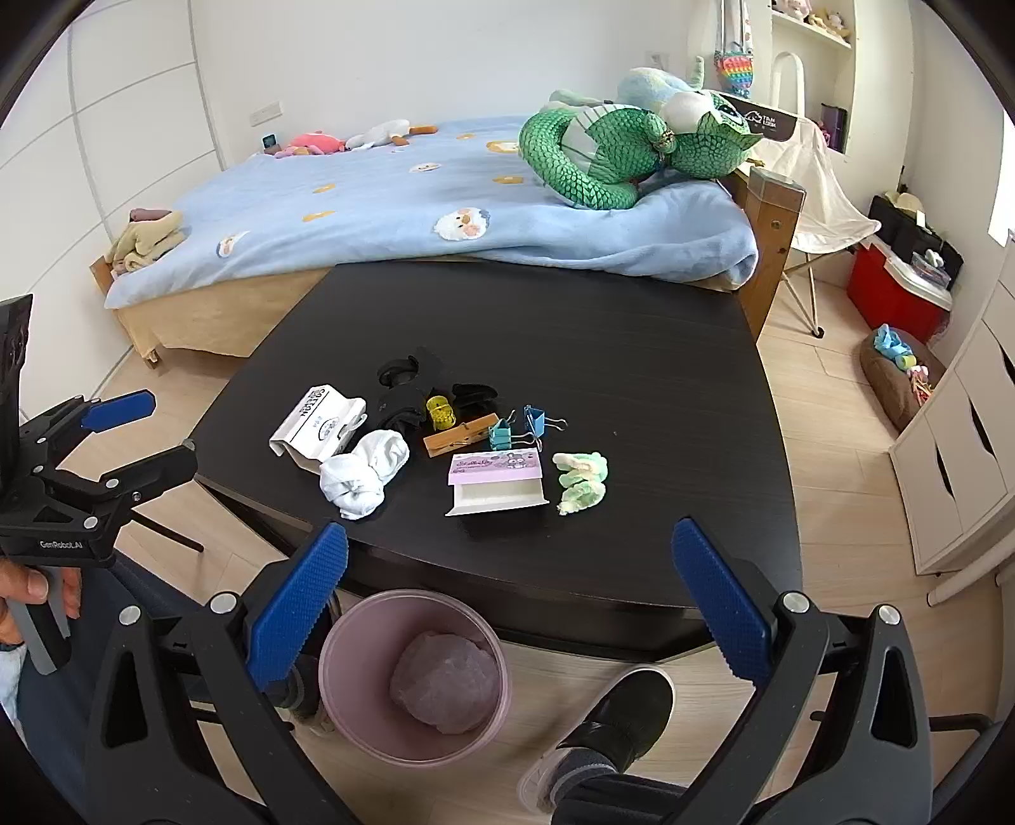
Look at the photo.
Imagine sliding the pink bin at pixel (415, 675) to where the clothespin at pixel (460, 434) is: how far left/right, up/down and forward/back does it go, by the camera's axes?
0.098 m right; 0.368 m up; 0.167 m back.
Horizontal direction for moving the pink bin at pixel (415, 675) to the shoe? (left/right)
Right.
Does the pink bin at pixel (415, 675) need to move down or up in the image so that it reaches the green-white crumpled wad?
Up.
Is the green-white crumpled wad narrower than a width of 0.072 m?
Yes.
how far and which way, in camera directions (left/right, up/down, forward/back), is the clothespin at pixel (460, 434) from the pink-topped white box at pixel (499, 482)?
0.030 m left; 0.031 m up; 0.034 m forward.
